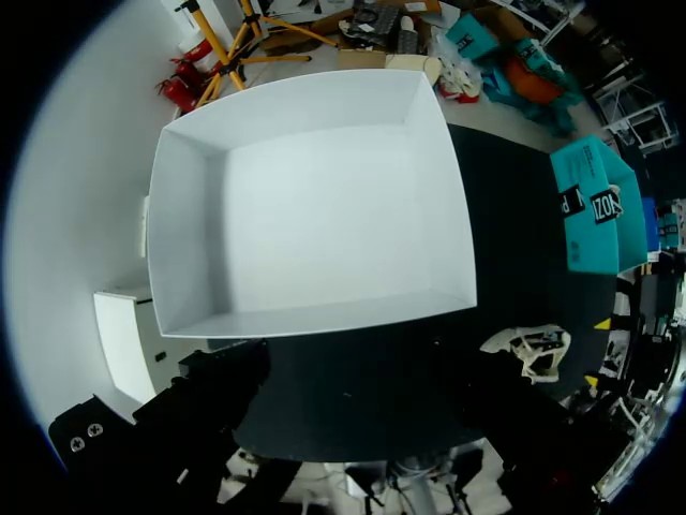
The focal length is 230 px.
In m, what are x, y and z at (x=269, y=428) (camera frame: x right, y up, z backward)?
(-0.161, -0.335, -0.349)

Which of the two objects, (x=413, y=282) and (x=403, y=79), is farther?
(x=413, y=282)

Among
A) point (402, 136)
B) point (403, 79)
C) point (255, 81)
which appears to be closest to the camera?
point (403, 79)

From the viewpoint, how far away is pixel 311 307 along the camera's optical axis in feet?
1.091

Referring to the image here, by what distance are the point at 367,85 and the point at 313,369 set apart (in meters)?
0.437

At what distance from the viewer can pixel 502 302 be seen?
34.7cm

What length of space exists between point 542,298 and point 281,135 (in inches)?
23.88

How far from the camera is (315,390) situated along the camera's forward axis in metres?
0.347

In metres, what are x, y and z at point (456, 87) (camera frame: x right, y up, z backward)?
(0.647, 1.061, -0.946)

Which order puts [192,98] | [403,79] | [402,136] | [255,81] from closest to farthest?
[403,79] < [402,136] < [192,98] < [255,81]

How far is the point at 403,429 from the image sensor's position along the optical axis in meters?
0.348

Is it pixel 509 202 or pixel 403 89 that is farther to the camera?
pixel 509 202

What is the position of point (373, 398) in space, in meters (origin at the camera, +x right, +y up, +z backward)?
(0.043, -0.238, -0.347)

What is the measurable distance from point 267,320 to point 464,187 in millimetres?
376

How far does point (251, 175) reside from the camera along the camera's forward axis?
0.340 m

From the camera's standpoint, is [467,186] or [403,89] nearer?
[403,89]

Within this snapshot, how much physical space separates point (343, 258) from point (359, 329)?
0.377ft

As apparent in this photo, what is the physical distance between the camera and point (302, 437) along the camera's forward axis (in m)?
0.349

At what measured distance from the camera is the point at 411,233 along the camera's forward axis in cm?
34.3

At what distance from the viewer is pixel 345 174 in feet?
1.117

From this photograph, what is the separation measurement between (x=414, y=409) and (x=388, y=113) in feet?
1.706

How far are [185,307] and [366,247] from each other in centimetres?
29.1

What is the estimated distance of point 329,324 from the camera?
222 mm
